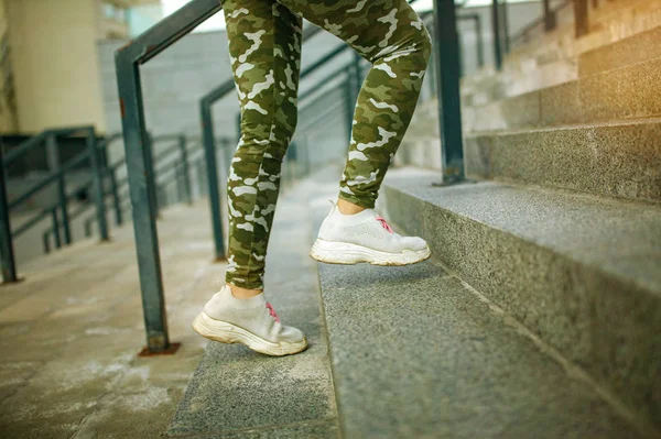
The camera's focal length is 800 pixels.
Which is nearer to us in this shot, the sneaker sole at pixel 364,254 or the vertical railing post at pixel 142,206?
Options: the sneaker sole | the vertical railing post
the sneaker sole
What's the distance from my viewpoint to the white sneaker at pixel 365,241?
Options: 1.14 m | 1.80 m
1.80 m
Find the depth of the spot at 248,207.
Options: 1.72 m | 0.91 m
1.72 m
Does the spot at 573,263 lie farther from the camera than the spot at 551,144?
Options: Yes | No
No
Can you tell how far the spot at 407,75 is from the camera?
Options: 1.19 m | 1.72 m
1.72 m
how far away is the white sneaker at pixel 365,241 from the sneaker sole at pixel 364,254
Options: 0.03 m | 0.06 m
0.03 m
